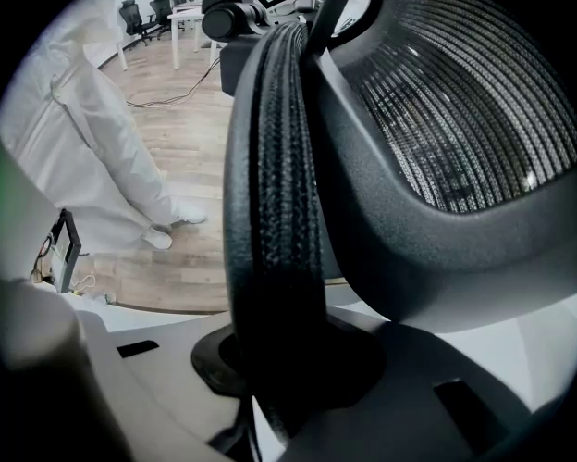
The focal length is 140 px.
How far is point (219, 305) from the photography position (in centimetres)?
81.4

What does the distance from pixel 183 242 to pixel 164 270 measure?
0.235 m

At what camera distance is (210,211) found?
891 mm

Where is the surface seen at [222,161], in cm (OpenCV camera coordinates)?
(-51.3, -53.9, 96.5)

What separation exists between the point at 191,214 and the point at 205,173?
32.6 cm

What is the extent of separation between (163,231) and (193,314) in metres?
0.582

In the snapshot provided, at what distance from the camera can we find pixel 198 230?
0.846 m

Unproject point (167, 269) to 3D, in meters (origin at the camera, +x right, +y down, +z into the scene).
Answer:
(-0.789, 0.253, 0.732)

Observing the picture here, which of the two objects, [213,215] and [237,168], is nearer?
[237,168]

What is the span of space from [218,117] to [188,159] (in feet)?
1.728

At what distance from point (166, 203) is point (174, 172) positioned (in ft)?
0.782

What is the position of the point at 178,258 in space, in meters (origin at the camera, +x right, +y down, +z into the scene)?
(-0.716, 0.180, 0.771)

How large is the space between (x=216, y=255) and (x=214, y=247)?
51mm

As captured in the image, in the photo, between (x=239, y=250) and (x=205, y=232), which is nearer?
(x=239, y=250)

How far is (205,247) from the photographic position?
84.9 cm

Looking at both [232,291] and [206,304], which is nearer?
[232,291]

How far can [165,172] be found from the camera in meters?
0.792

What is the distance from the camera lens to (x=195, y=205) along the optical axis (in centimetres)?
85.8

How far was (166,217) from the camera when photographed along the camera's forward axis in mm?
772

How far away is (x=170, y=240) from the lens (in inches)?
30.01

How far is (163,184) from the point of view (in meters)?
0.779
